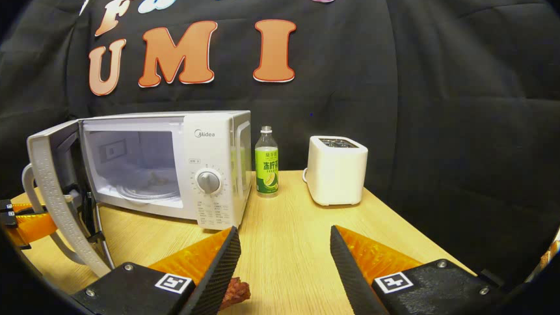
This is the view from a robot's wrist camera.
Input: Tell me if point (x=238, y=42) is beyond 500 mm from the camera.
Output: yes
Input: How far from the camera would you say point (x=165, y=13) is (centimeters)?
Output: about 56 cm
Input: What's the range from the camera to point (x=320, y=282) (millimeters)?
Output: about 244 mm
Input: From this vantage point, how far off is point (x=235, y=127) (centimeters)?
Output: about 36 cm
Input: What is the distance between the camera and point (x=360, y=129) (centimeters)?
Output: about 75 cm
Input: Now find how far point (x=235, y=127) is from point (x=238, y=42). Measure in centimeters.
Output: about 51 cm
